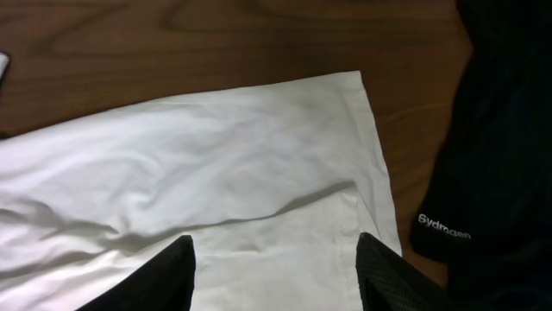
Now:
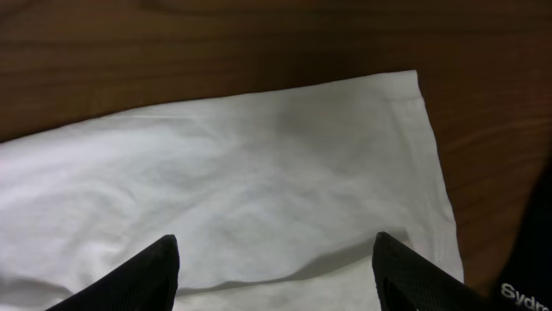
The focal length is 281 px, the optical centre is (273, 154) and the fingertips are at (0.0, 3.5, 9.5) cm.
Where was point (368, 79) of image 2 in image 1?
[326, 77]
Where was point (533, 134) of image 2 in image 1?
[438, 112]
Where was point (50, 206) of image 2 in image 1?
[97, 169]
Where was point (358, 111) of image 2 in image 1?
[320, 99]
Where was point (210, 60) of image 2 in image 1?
[213, 63]
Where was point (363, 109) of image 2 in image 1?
[323, 98]
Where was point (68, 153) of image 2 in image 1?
[112, 129]
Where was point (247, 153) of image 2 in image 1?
[242, 129]
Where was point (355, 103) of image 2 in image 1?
[318, 94]
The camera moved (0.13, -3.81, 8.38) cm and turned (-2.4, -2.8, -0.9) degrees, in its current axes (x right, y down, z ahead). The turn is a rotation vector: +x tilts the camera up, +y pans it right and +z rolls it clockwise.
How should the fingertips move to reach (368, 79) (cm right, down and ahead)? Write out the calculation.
Same point in image 1: (326, 77)
Lens distortion: small
Corrected for the turn = (326, 77) rotated by (2.4, 2.8, 0.9) degrees = (342, 64)
Disparity in x = 342 - 368 = -26 px
Pixels from centre = 342 - 273 = 69 px
Depth = (focal length * move right - pixels from centre * move ahead) / disparity = (281 * 0.13 - 69 * 8.38) / (-26) = (36.53 - 578.22) / (-26) = -541.69 / (-26) = 20.8 cm
Right of the camera = (x - centre x) * depth / focal length = (368 - 273) * 20.8 / 281 = 7.0 cm
Down from the camera = (y - centre y) * depth / focal length = (79 - 154) * 20.8 / 281 = -5.6 cm
From the fingertips = (right, down, depth) - fingertips = (7.0, -5.6, 20.8) - (0.0, 3.5, 9.5) = (7.0, -9.1, 11.3) cm
Between the fingers? no
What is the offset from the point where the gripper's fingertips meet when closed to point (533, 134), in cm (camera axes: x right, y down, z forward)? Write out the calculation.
Same point in image 1: (438, 112)
Lens distortion: small
Corrected for the turn = (438, 112) rotated by (2.4, 2.8, 0.9) degrees = (459, 101)
Disparity in x = 459 - 533 = -74 px
Pixels from centre = 459 - 273 = 186 px
Depth = (focal length * move right - pixels from centre * move ahead) / disparity = (281 * 0.13 - 186 * 8.38) / (-74) = (36.53 - 1558.68) / (-74) = -1522.15 / (-74) = 20.6 cm
Right of the camera ≈ 19.3 cm
Down from the camera ≈ -1.5 cm
From the fingertips = (right, down, depth) - fingertips = (19.3, -1.5, 20.6) - (0.0, 3.5, 9.5) = (19.3, -5.0, 11.1) cm
Between the fingers? no
